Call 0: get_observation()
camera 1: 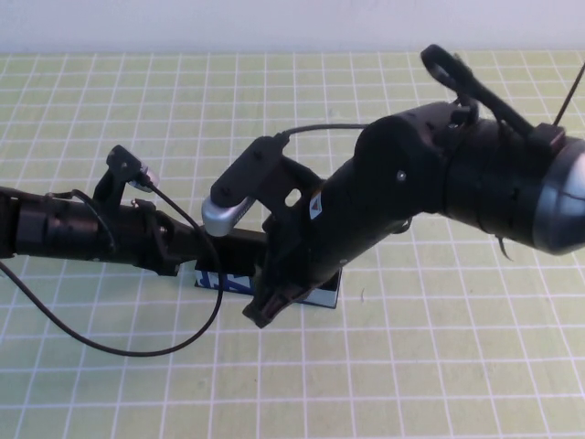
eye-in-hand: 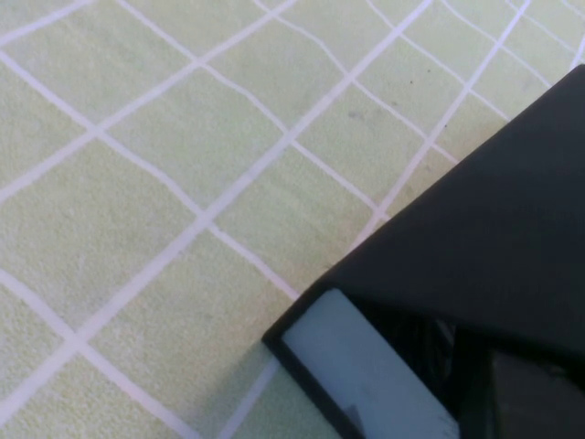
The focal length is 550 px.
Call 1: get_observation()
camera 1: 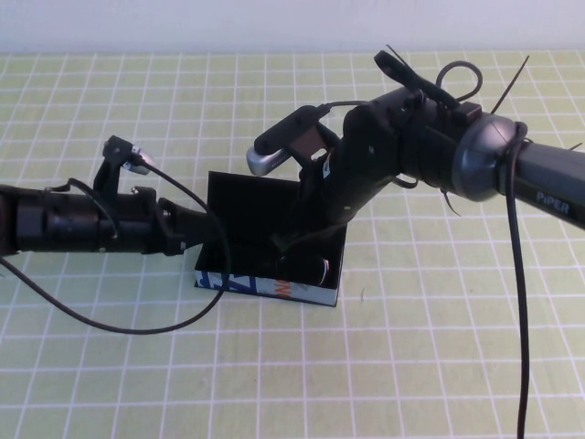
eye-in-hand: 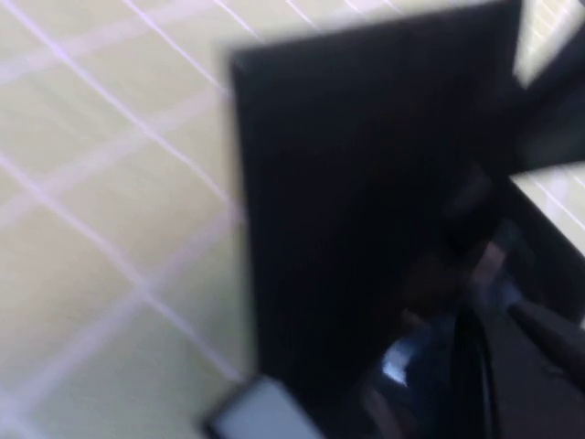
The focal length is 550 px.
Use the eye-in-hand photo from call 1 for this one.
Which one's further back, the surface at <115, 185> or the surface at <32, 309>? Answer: the surface at <115, 185>
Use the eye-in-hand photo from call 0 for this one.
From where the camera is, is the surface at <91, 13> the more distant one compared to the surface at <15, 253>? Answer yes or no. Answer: yes
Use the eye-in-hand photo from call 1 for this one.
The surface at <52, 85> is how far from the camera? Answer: 0.182 metres
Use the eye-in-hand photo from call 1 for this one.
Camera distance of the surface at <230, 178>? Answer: 0.199 metres
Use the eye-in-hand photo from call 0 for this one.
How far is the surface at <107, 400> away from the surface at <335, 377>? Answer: 0.051 metres
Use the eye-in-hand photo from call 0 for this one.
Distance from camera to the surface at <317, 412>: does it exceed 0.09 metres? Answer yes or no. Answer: yes
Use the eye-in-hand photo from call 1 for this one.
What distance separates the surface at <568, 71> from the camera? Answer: 0.158 metres
